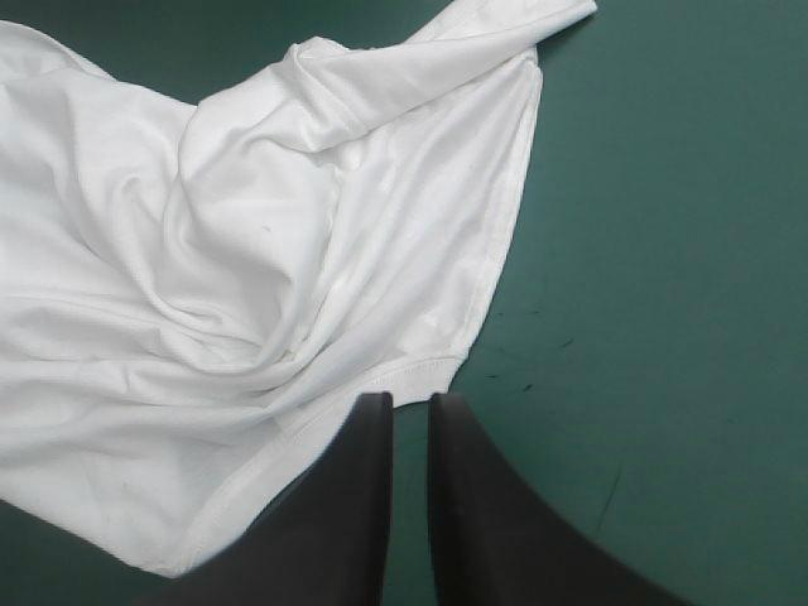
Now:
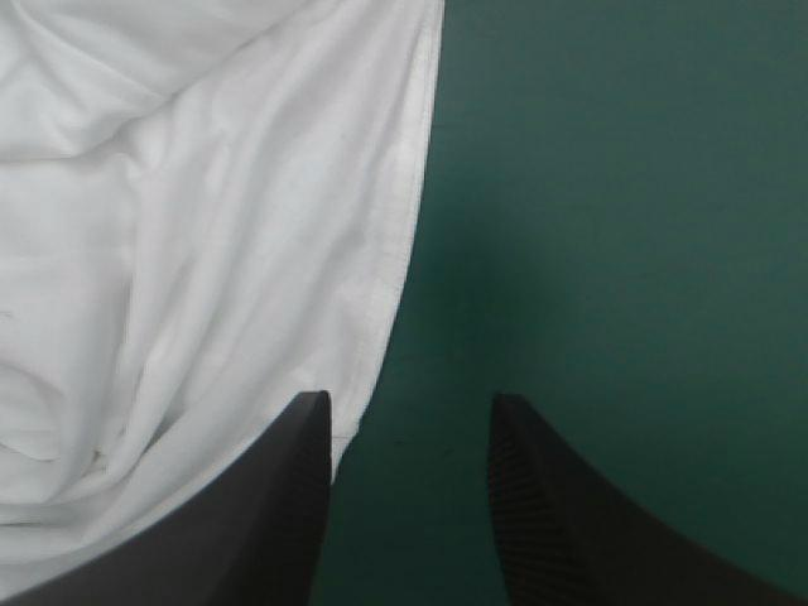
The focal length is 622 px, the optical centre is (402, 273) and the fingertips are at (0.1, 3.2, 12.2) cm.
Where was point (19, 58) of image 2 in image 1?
[289, 96]
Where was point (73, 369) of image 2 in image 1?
[299, 269]
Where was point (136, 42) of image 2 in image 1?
[361, 93]
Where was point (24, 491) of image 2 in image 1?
[239, 364]
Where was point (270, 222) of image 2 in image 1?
[418, 215]
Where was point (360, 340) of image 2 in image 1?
[472, 294]
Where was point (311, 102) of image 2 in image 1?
[452, 144]
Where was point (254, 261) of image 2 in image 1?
[403, 241]
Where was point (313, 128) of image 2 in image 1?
[452, 159]
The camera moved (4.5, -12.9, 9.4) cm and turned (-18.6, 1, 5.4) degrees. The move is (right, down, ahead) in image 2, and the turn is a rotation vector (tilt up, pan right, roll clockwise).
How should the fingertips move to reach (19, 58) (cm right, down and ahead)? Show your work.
Same point in image 1: (289, 96)
Lens distortion: small
Corrected for the turn = (289, 96) rotated by (18.6, -1, -5.4) degrees = (229, -140)
Parallax in x = 229 - 19 = 210 px
Pixels from centre = 229 - 402 = -173 px
Depth = (focal length · move right - pixels from centre · move ahead) / parallax = (622 · 4.5 - (-173) · 9.4) / 210 = (2799 - (-1626.2)) / 210 = 4425.2 / 210 = 21.1 cm
Right of the camera ≈ -12.8 cm
Down from the camera ≈ -7.2 cm
From the fingertips = (right, down, depth) - fingertips = (-12.8, -7.2, 21.1) - (0.1, 3.2, 12.2) = (-12.9, -10.4, 8.9) cm
Would the fingertips close on that exact spot? no
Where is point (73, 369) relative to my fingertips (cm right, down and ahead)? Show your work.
Same point in image 1: (299, 269)
Lens distortion: small
Corrected for the turn = (299, 269) rotated by (18.6, -1, -5.4) degrees = (272, 70)
Parallax in y = 70 - 369 = -299 px
Pixels from centre = 70 - 273 = -203 px
Depth = (focal length · move down - pixels from centre · move ahead) / parallax = (622 · (-12.9) - (-203) · 9.4) / (-299) = (-8023.8 - (-1908.2)) / (-299) = -6115.6 / (-299) = 20.5 cm
Right of the camera = (x - centre x) · depth / focal length = (73 - 402) · 20.5 / 622 = -10.8 cm
Down from the camera = (y - centre y) · depth / focal length = (369 - 273) · 20.5 / 622 = 3.2 cm
From the fingertips = (right, down, depth) - fingertips = (-10.8, 3.2, 20.5) - (0.1, 3.2, 12.2) = (-10.9, 0.0, 8.3) cm
Would the fingertips close on that exact spot? no
